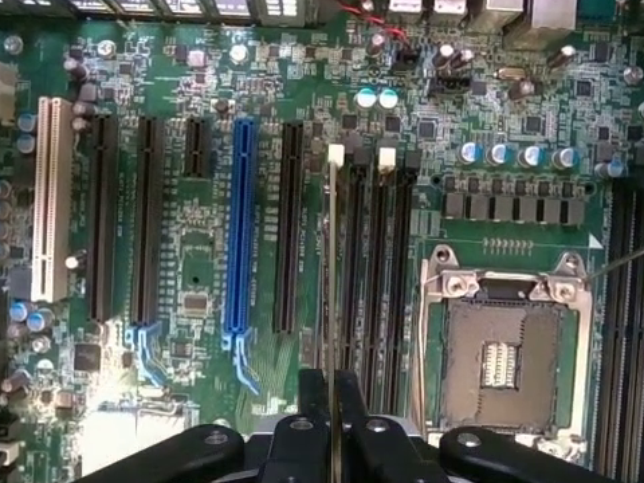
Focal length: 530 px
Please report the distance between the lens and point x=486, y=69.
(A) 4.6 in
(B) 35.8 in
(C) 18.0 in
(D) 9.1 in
D

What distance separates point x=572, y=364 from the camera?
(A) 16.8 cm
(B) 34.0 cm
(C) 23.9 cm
C

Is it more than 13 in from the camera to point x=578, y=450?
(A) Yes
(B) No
B

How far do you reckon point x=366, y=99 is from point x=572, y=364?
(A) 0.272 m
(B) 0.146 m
B

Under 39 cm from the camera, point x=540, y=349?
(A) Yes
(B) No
A

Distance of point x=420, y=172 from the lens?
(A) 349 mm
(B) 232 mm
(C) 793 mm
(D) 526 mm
B

